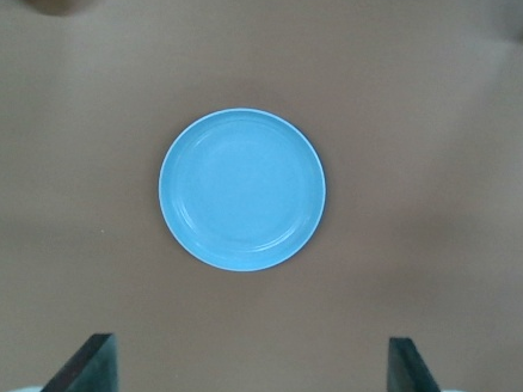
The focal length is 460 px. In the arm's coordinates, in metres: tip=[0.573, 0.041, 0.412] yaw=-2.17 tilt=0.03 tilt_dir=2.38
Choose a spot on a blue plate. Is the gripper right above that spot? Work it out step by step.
Blue plate: at (242, 187)
Where the gripper would land: (276, 180)
Error right in the image ≈ -0.042 m
Error up in the image ≈ -0.008 m
Image right, in the arm's axes = (cos(yaw), sin(yaw)) = (cos(-2.17), sin(-2.17)) = (-0.564, -0.826)
Image up, in the arm's axes = (-sin(yaw), cos(yaw)) = (0.826, -0.564)
Move = error right · image right + error up · image up = -0.042 · (-0.564, -0.826) + (-0.008) · (0.826, -0.564) = (0.017, 0.039) m
Target = tip + move = (0.573, 0.041) + (0.017, 0.039) = (0.590, 0.080) m
Length of the move = √(0.017² + 0.039²) = 0.043 m
Lined up (within 0.02 m)? 0.043 ≥ 0.02, so no
